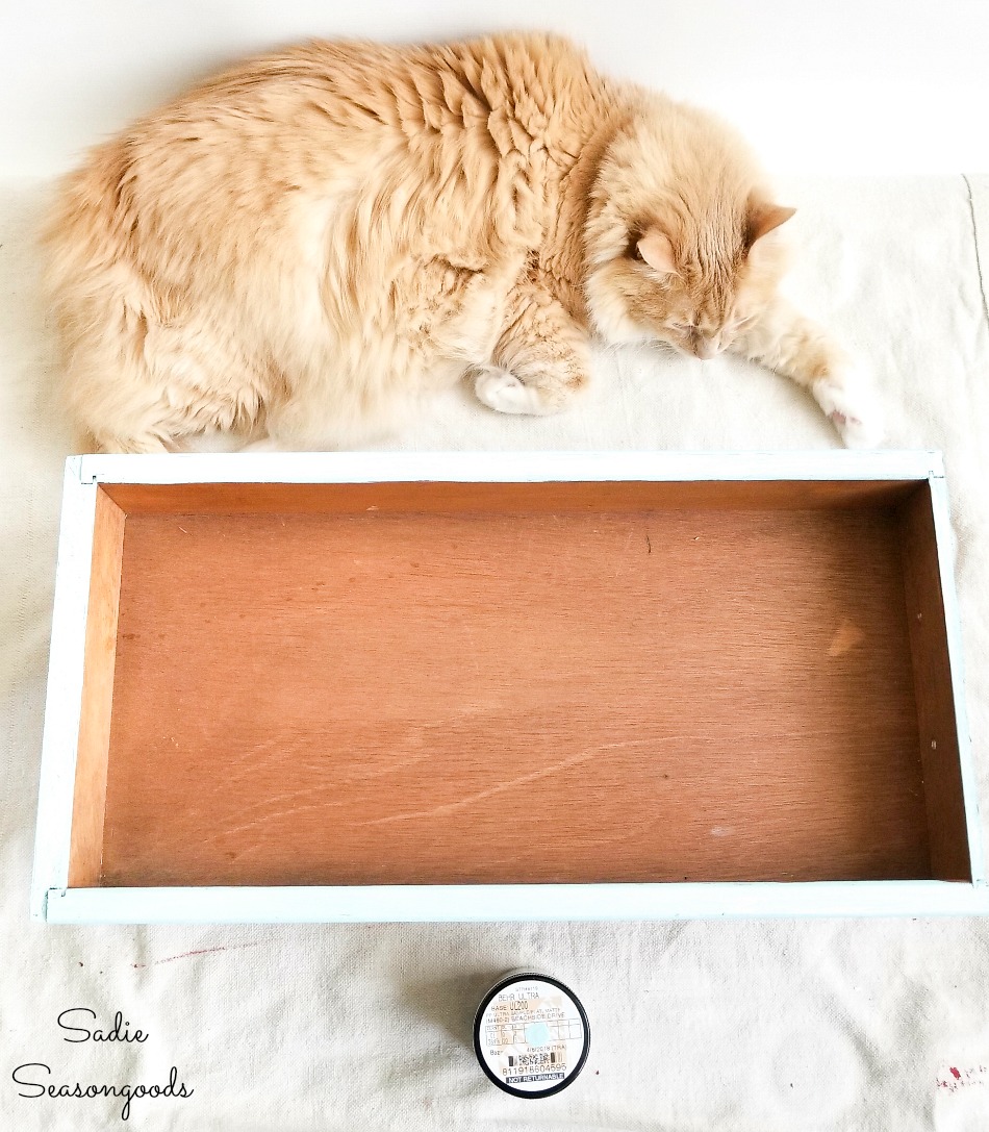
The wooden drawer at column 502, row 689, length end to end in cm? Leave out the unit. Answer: 50.6
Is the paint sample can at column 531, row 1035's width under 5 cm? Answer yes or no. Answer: No.
